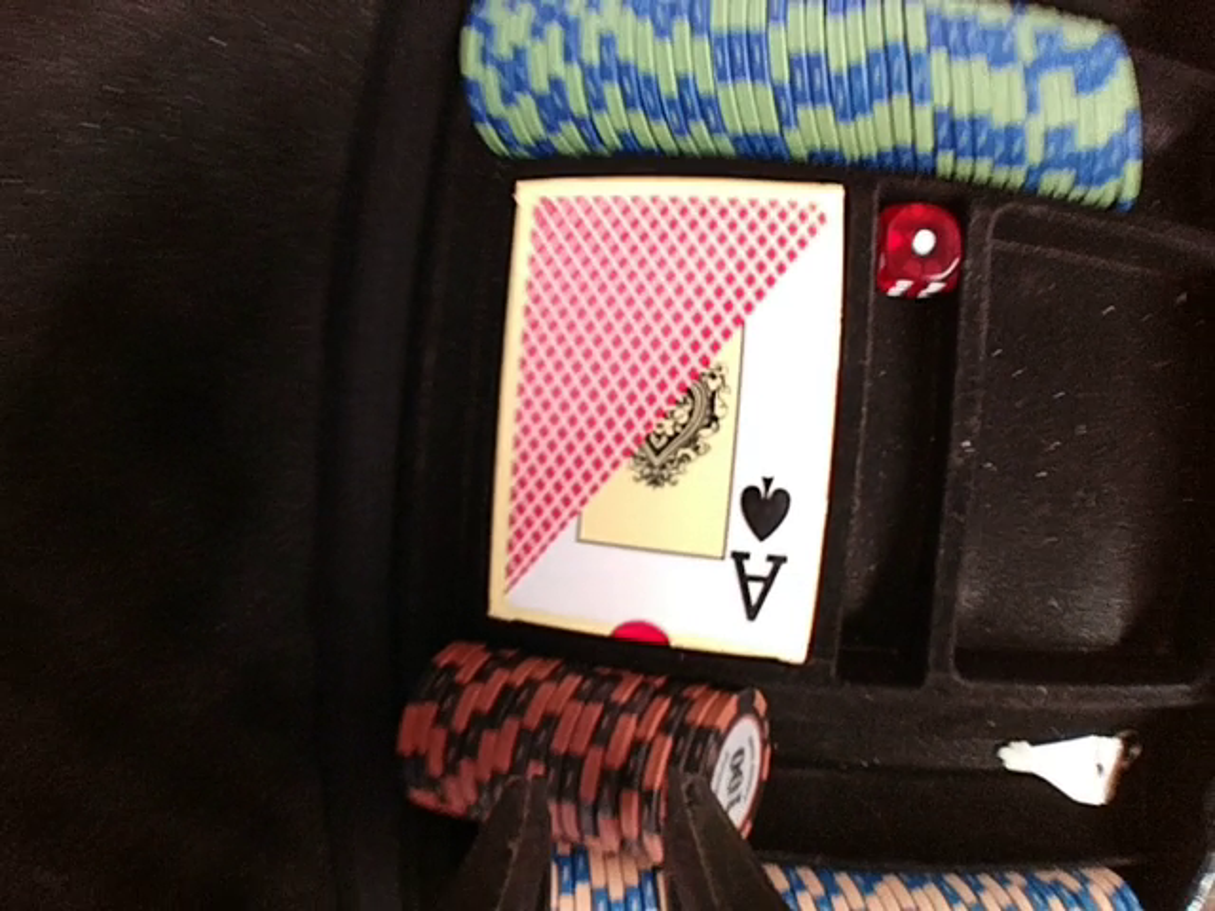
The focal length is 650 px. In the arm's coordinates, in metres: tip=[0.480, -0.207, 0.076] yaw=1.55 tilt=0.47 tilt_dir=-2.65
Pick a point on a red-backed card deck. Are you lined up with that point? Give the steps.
Red-backed card deck: pixel (676, 304)
Where the gripper would land: (630, 754)
Error right in the image ≈ 0.007 m
Error up in the image ≈ 0.082 m
Image right, in the arm's axes = (cos(yaw), sin(yaw)) = (cos(1.55), sin(1.55)) = (0.021, 1.000)
Image up, in the arm's axes = (-sin(yaw), cos(yaw)) = (-1.000, 0.021)
Move = error right × image right + error up × image up = 0.007 × (0.021, 1.000) + 0.082 × (-1.000, 0.021) = (-0.082, 0.009) m
New position = tip + move = (0.480, -0.207) + (-0.082, 0.009) = (0.398, -0.198) m
Distance to move = √((-0.082)² + 0.009²) = 0.082 m
Lined up (within 0.02 m)? 0.082 ≥ 0.02, so no
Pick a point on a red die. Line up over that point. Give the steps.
Red die: pixel (917, 232)
Where the gripper would land: (630, 754)
Error right in the image ≈ 0.056 m
Error up in the image ≈ 0.097 m
Image right, in the arm's axes = (cos(yaw), sin(yaw)) = (cos(1.55), sin(1.55)) = (0.021, 1.000)
Image up, in the arm's axes = (-sin(yaw), cos(yaw)) = (-1.000, 0.021)
Move = error right × image right + error up × image up = 0.056 × (0.021, 1.000) + 0.097 × (-1.000, 0.021) = (-0.096, 0.058) m
New position = tip + move = (0.480, -0.207) + (-0.096, 0.058) = (0.384, -0.149) m
Distance to move = √((-0.096)² + 0.058²) = 0.112 m
Lined up to begin with (within 0.02 m)? 0.112 ≥ 0.02, so no
